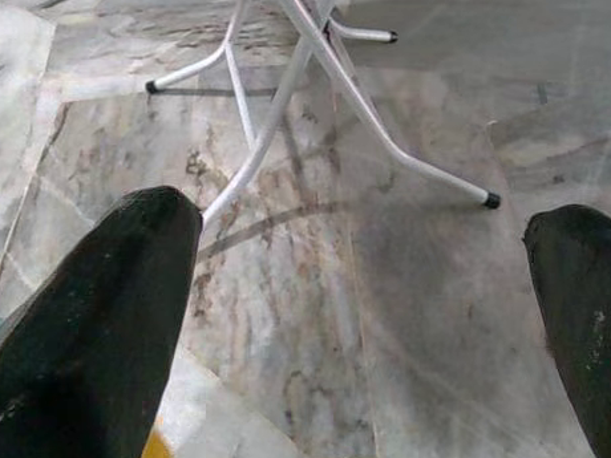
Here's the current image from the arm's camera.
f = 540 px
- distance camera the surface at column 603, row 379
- 2.9 inches
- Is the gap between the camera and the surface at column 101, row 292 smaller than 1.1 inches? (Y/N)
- N
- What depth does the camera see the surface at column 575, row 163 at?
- 39.6 inches
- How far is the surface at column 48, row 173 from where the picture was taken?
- 42.7 inches
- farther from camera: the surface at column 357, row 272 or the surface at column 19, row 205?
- the surface at column 19, row 205
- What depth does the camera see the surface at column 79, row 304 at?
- 2.5 inches
